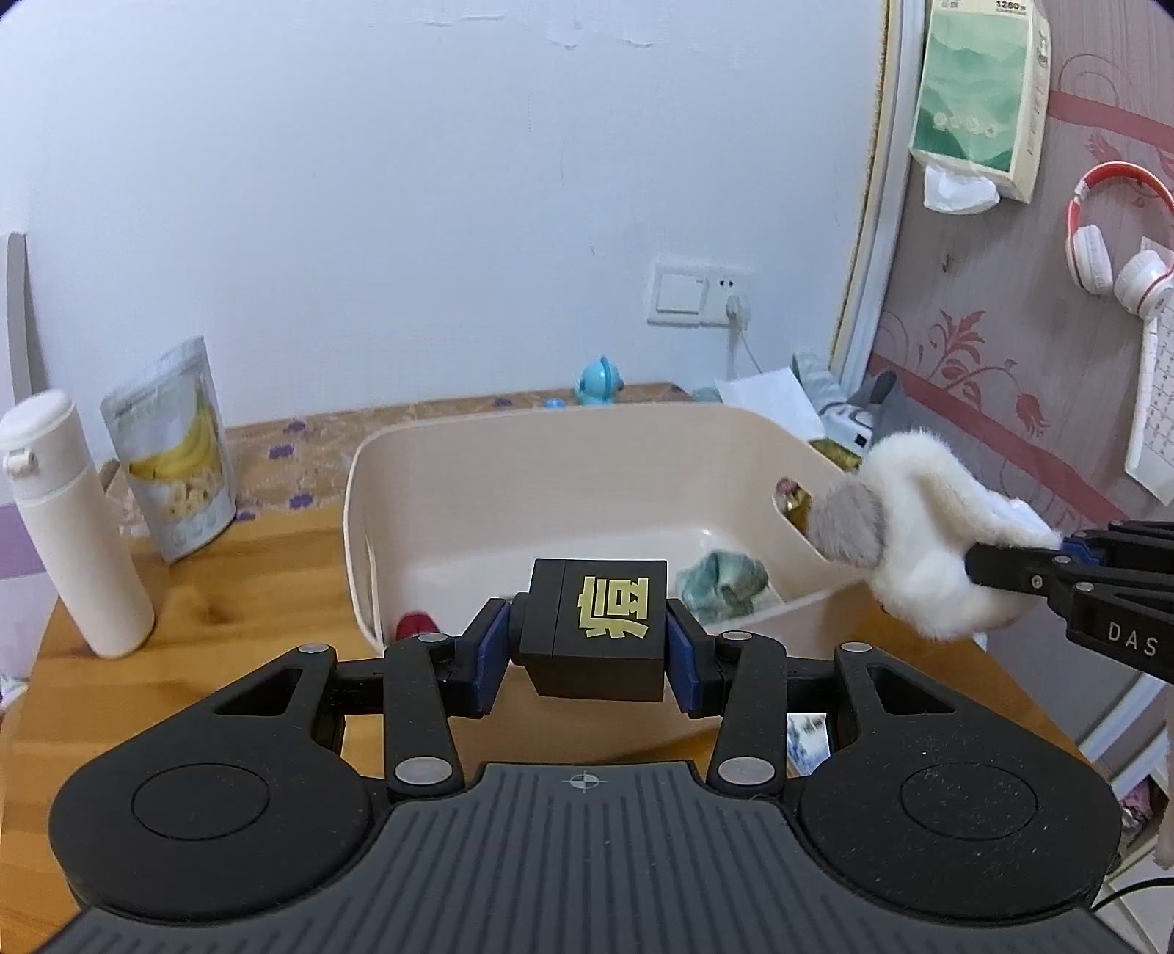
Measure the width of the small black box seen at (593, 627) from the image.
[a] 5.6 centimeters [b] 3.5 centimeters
b
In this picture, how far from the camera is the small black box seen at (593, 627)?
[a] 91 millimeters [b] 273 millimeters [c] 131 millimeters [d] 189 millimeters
c
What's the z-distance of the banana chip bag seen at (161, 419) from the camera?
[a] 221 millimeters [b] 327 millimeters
b
